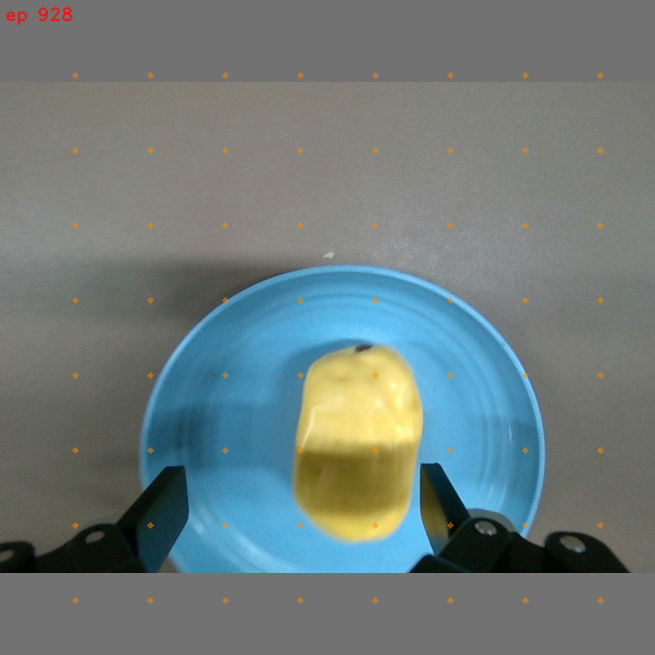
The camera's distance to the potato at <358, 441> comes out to 16.7 cm.
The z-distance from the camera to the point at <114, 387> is 20.9 cm.
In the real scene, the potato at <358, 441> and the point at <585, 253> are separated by 14.9 cm, point to point.
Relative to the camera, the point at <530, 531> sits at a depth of 21.8 cm.
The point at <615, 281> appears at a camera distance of 20.0 cm.
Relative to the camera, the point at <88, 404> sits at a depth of 21.0 cm.
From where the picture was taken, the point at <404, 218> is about 19.7 cm away.
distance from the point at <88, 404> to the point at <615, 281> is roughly 28.3 cm
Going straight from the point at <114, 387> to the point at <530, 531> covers 24.1 cm.
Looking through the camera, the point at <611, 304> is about 20.2 cm away.
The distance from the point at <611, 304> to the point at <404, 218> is 11.6 cm.
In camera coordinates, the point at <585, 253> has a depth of 19.8 cm.
